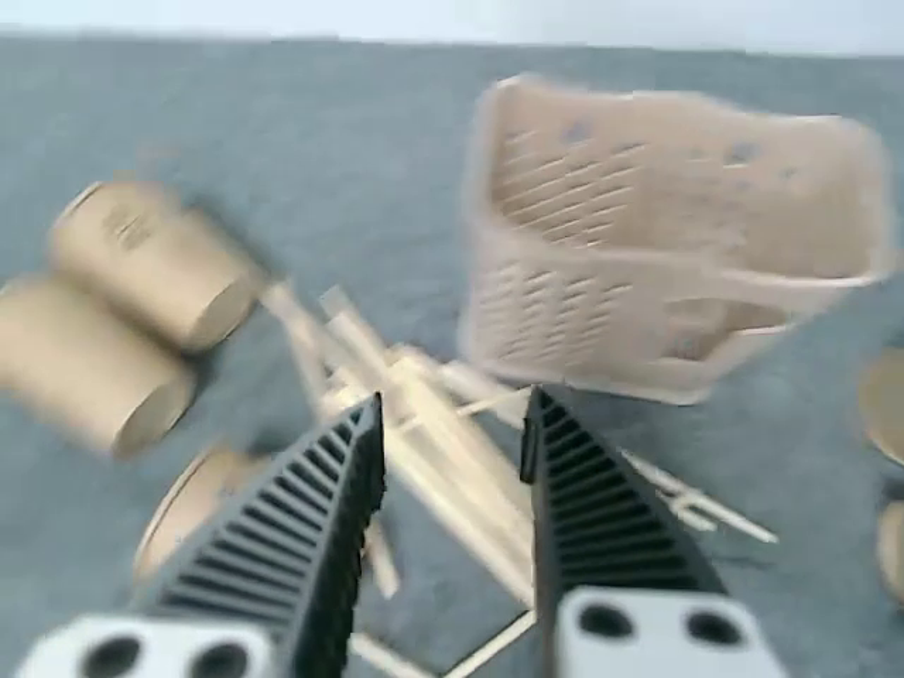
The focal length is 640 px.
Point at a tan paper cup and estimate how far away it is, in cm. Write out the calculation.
Position in the image: (218, 472)
Edge pixels: (135, 553), (238, 454)
Size in pixels = √((238 − 135)² + (553 − 454)²) = 143 px
Real size ≈ 7.0 cm
Depth = focal length × real size ÷ size in pixels = 640 × 7.0 ÷ 143 = 31.3 cm
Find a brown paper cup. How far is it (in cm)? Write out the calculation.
Position in the image: (123, 239)
Edge pixels: (123, 311), (188, 212)
Size in pixels = √((188 − 123)² + (311 − 212)²) = 118 px
Real size ≈ 6.5 cm
Depth = focal length × real size ÷ size in pixels = 640 × 6.5 ÷ 118 = 35.3 cm
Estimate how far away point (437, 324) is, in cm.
37.4
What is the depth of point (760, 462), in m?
0.34
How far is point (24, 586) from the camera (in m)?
0.32
